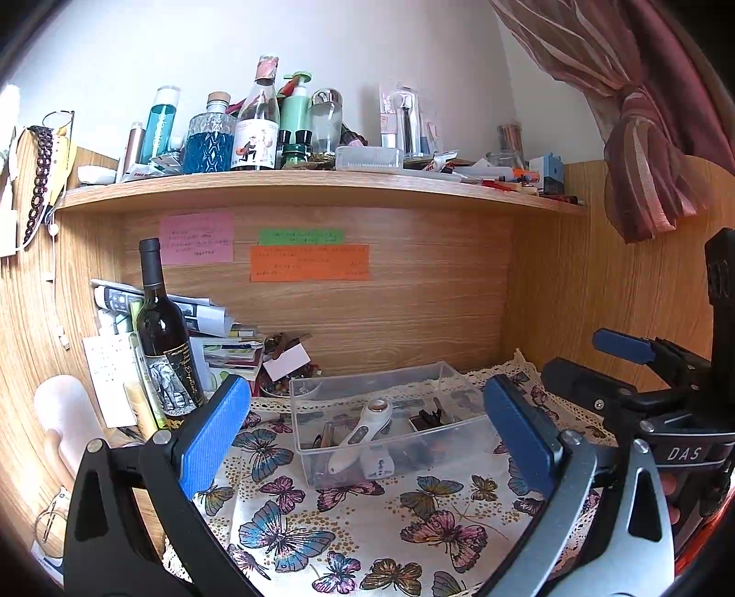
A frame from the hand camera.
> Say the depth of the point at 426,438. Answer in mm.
287 mm
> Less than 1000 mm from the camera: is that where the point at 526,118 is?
yes
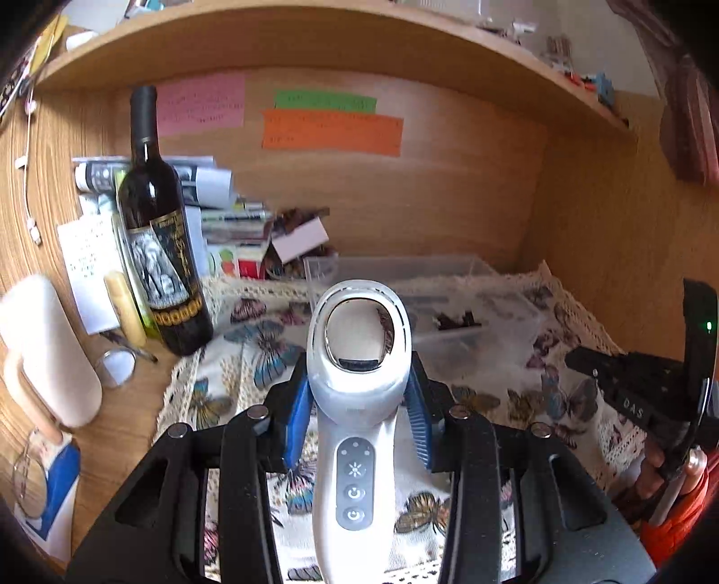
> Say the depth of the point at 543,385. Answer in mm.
273 mm
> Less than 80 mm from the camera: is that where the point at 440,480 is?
no
